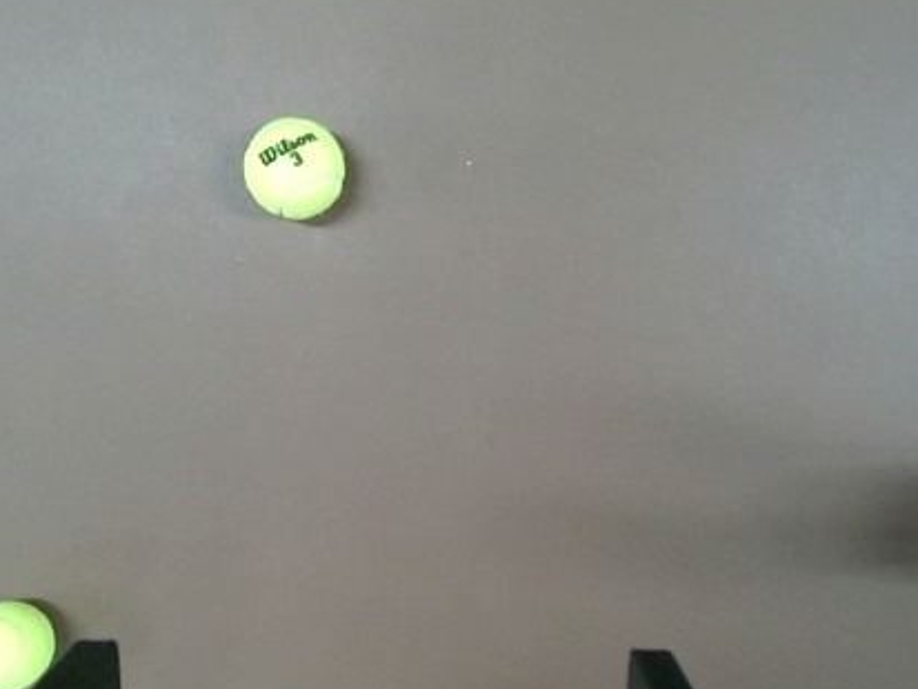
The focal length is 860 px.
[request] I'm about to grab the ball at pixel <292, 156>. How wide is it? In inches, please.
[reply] 2.7 inches
